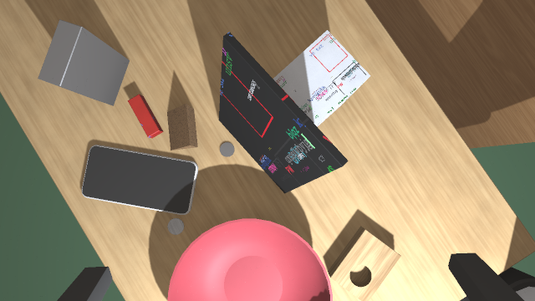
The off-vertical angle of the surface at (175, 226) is 90°.
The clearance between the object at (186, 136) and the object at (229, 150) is 0.031 m.
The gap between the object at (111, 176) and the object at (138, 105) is 0.022 m.
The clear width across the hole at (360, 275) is 0.028 m.
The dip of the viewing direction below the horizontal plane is 86°.
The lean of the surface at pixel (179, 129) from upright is 44°.
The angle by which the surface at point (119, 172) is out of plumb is 90°.
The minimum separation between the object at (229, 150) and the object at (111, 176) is 0.036 m.
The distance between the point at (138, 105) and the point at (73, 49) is 0.109 m.
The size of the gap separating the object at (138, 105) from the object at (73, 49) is 0.024 m.
